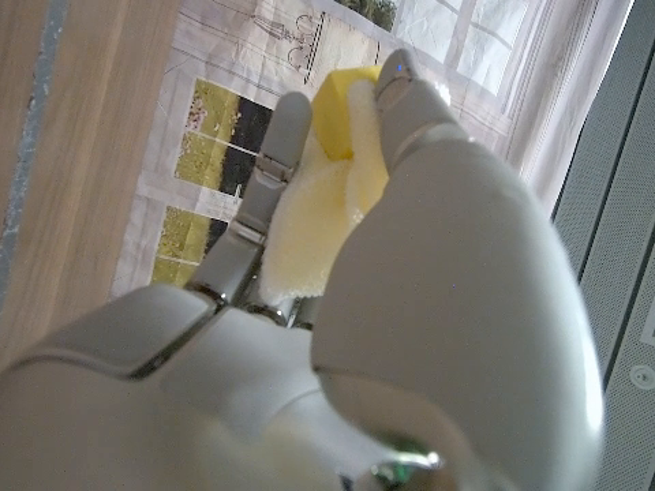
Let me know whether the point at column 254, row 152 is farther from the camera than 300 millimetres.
Yes
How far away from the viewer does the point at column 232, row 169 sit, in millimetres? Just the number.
516
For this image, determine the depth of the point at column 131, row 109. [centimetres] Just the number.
39.7
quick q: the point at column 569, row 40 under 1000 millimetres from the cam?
Yes
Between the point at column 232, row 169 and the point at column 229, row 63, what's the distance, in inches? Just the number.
5.9
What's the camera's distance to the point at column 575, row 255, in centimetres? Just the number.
124.2
